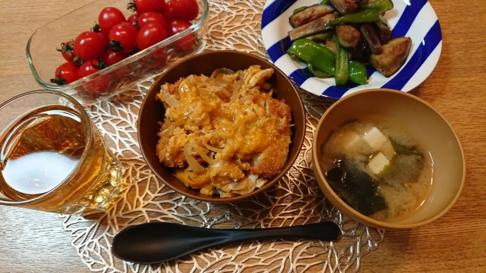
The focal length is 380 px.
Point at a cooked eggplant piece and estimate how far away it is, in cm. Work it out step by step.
Pixel: (310, 14)
Edge pixels: (289, 21), (332, 6)
Size in the image = √((332 − 289)² + (21 − 6)²) = 46 px
Physical size ≈ 4.6 cm
Depth = focal length × physical size ÷ size in the image = 380 × 4.6 ÷ 46 = 38.0 cm
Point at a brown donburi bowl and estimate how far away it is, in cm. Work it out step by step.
Pixel: (206, 69)
Edge pixels: (139, 135), (297, 91)
Size in the image = √((297 − 139)² + (135 − 91)²) = 164 px
Physical size ≈ 13.1 cm
Depth = focal length × physical size ÷ size in the image = 380 × 13.1 ÷ 164 = 30.4 cm
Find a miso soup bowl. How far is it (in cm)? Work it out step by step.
Pixel: (415, 127)
Edge pixels: (333, 104), (459, 193)
Size in the image = √((459 − 333)² + (193 − 104)²) = 154 px
Physical size ≈ 11.3 cm
Depth = focal length × physical size ÷ size in the image = 380 × 11.3 ÷ 154 = 27.9 cm
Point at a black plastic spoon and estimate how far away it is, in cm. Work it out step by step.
Pixel: (200, 237)
Edge pixels: (111, 247), (338, 229)
Size in the image = √((338 − 111)² + (247 − 229)²) = 228 px
Physical size ≈ 17.3 cm
Depth = focal length × physical size ÷ size in the image = 380 × 17.3 ÷ 228 = 28.8 cm
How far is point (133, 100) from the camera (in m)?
0.36
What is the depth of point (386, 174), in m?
0.28
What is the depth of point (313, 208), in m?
0.31
